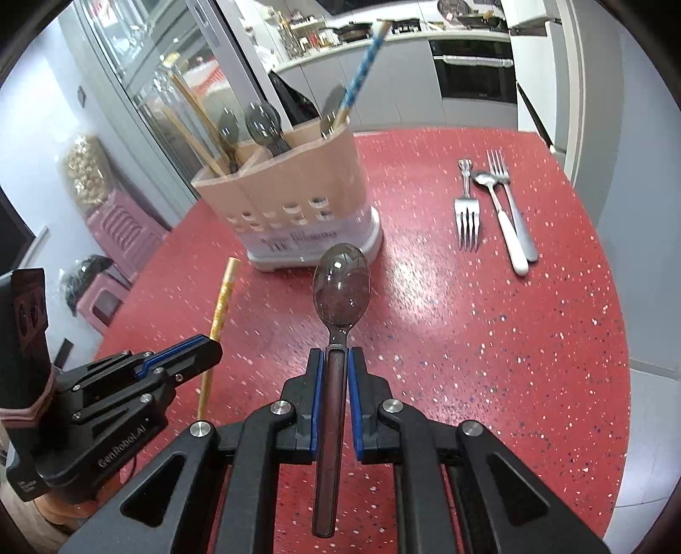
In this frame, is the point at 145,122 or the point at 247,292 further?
the point at 145,122

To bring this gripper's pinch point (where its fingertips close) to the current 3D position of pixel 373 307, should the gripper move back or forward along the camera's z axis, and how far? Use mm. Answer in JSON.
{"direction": "forward", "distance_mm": 93}

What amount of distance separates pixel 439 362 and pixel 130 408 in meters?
0.193

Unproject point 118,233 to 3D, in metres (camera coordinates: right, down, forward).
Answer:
(-1.147, -0.308, 1.027)

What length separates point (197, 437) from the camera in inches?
2.40

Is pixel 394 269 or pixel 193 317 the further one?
pixel 193 317

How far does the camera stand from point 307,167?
170 mm

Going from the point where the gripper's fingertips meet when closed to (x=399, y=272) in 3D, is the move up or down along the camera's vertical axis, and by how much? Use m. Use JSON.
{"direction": "up", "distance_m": 0.053}

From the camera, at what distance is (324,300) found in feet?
0.442

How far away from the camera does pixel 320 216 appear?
0.211 meters

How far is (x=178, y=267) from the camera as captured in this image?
1.275 ft

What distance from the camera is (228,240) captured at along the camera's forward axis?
375 mm

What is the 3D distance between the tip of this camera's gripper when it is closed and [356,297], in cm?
3.5

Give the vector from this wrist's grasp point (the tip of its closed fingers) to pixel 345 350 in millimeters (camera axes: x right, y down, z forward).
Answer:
(4, -9, -10)

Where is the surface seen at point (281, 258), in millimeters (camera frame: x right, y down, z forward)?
(-55, -34, 269)

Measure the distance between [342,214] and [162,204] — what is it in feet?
4.112

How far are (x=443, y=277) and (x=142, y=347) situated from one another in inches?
15.61

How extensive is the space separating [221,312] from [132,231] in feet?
4.647

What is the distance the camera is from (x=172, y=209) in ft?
3.382

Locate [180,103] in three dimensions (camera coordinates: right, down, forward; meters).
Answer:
(-0.487, -0.596, 0.564)

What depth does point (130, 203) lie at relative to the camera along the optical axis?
1.049 meters

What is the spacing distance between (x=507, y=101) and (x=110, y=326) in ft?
6.839

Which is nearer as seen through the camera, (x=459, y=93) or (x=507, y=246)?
(x=507, y=246)

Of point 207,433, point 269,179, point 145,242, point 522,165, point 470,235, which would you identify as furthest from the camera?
point 145,242

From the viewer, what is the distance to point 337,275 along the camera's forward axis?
0.137 metres

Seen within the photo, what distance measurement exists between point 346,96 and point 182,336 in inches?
12.07

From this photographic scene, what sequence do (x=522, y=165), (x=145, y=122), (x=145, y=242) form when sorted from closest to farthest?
(x=522, y=165)
(x=145, y=122)
(x=145, y=242)
